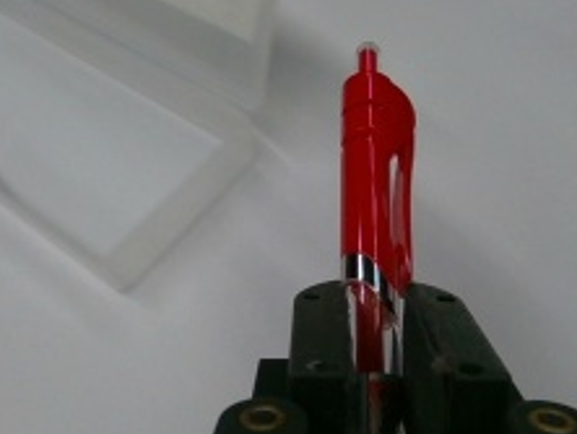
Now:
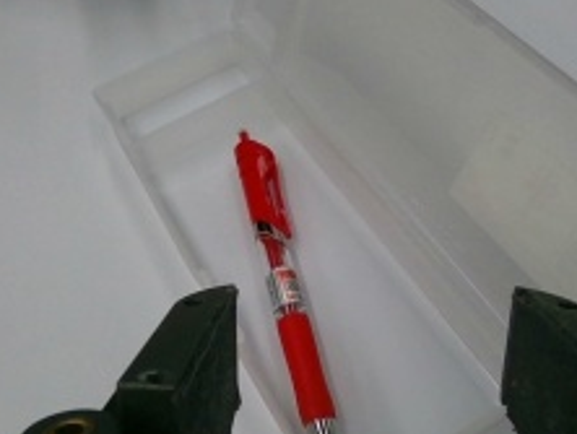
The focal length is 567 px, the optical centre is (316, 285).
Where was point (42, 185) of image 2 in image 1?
out of view
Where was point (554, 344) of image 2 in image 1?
on the gripper
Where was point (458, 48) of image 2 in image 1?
out of view
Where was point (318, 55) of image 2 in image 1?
out of view
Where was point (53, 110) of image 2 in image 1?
out of view
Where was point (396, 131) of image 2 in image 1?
out of view
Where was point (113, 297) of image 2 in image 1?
out of view
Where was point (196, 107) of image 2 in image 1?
out of view
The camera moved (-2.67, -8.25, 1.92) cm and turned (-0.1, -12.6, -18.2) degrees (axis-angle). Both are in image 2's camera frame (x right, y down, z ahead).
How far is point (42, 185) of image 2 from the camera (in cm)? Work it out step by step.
In image 1: out of view, so can't triangulate
Depth ≈ 25.5 cm
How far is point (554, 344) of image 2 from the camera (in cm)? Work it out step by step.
In image 1: it moves with the camera, so can't triangulate
Depth ≈ 8.5 cm
